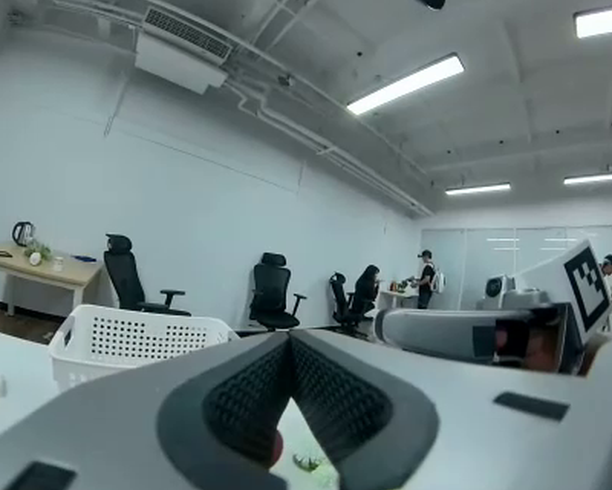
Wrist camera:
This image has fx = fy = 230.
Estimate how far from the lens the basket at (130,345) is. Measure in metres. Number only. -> 0.454
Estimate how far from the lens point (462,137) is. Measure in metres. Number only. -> 3.526
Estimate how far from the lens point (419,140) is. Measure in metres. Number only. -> 3.943
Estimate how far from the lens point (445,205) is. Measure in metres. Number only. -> 5.170
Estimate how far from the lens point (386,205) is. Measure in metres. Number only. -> 4.921
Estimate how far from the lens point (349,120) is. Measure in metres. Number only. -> 3.469
